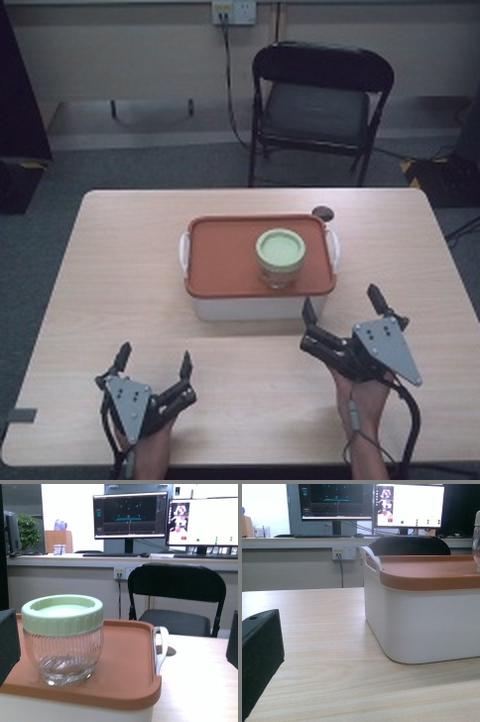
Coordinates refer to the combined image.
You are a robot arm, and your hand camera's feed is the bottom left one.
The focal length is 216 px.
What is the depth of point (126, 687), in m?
0.196
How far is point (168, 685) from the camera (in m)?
0.341
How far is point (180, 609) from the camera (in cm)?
151.5
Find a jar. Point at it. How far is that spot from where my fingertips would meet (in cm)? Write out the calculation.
Where the fingertips would meet: at (119, 619), depth: about 11.2 cm
Jar: at (63, 637), depth: about 17.8 cm
Ahead = object depth - fingertip depth = 17.8 - 11.2 = 6.6 cm
Right of the fingertips: about -4.1 cm
Down from the fingertips: about 2.0 cm
Total distance = sqrt(ahead^2 + right^2 + down^2) = sqrt(6.6^2 + (-4.1)^2 + 2.0^2) = 8.0 cm
